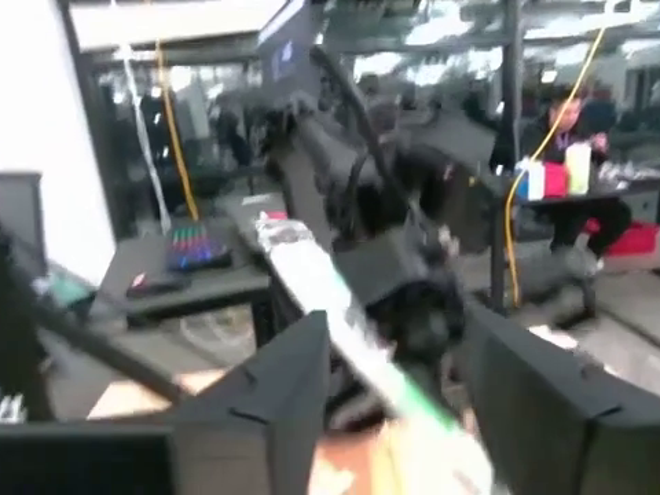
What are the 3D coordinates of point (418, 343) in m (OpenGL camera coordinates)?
(0.051, -0.055, -0.251)

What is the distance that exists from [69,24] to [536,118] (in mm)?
3404

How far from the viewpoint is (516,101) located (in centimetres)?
332.9

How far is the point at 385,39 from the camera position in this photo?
10.968 feet

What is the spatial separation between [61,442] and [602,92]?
13.610ft

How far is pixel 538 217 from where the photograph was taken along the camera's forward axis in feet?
10.27

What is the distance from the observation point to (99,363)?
54.4 centimetres

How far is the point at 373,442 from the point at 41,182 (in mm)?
1560

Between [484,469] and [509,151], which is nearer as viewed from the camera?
[484,469]

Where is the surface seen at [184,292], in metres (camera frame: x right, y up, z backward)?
(-0.306, -0.095, -0.970)

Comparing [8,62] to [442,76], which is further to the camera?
[442,76]

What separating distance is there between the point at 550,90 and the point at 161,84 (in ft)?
9.65

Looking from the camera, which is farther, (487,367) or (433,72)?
(433,72)

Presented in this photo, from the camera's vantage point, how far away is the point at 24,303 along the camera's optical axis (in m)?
0.51

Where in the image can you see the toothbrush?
[318, 282]

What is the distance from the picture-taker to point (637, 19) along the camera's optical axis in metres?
3.22

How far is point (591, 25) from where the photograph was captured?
3.23 metres

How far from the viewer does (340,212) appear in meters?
0.36
